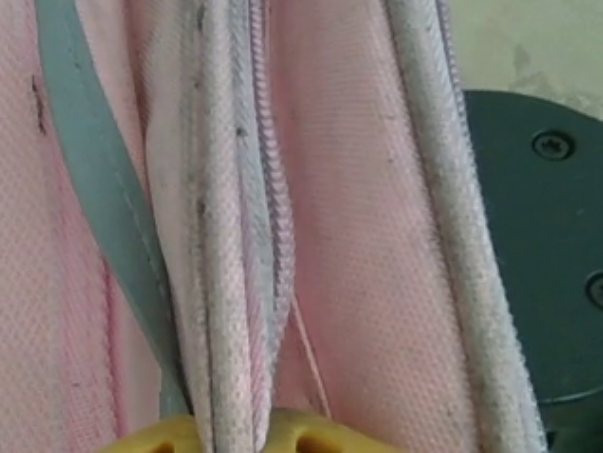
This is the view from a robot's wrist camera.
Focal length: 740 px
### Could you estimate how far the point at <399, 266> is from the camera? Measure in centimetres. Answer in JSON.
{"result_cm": 9.6}

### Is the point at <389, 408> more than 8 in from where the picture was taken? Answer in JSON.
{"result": false}

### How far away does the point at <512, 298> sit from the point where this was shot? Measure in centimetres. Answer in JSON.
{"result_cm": 10.4}

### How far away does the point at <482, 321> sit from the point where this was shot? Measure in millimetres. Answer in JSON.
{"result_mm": 91}

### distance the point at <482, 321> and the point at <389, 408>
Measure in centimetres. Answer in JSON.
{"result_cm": 1.5}

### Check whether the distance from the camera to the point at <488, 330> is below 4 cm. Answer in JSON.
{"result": false}

